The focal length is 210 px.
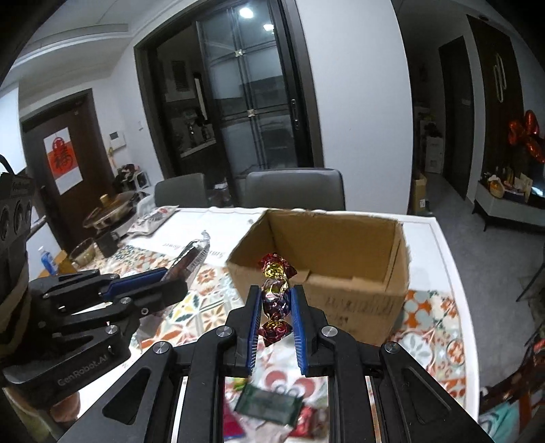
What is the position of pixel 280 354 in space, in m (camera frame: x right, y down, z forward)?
(0.008, 0.193, 0.299)

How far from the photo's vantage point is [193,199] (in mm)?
950

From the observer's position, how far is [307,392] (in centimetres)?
23.8

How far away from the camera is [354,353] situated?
0.205ft

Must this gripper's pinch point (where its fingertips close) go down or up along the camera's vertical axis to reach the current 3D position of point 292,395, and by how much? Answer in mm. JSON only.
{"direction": "down", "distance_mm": 195}

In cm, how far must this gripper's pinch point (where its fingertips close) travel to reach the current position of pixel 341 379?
8.1

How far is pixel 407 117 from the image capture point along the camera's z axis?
36.32 inches

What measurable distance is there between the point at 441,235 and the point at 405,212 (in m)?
0.960

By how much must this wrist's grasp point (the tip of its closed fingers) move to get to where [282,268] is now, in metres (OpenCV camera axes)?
(0.003, -0.015, 0.002)

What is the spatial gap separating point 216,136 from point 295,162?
0.704 metres

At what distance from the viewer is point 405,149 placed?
1.045 metres

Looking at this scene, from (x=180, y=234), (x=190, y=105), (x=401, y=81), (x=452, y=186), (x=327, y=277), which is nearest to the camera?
(x=327, y=277)

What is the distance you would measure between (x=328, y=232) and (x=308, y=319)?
279 mm

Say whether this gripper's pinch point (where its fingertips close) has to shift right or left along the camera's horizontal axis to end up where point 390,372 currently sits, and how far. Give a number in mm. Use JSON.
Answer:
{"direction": "right", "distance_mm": 37}

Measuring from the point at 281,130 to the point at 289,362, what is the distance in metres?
1.444

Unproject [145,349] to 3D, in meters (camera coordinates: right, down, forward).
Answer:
(-0.266, 0.234, 0.321)

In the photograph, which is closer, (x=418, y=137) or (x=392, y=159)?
(x=392, y=159)

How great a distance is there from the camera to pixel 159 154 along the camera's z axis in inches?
68.47

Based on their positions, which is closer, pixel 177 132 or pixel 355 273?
pixel 355 273

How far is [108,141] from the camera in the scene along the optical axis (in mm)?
1580

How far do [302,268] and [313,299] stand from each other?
0.626ft

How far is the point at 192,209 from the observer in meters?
0.861

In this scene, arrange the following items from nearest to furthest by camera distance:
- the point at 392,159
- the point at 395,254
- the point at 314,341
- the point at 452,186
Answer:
the point at 314,341 < the point at 395,254 < the point at 392,159 < the point at 452,186

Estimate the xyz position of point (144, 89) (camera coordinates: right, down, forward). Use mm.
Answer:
(-1233, -1373, 1330)

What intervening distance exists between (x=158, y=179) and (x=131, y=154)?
1.718 ft

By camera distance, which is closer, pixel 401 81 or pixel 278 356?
pixel 278 356

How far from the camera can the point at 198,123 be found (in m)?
2.831
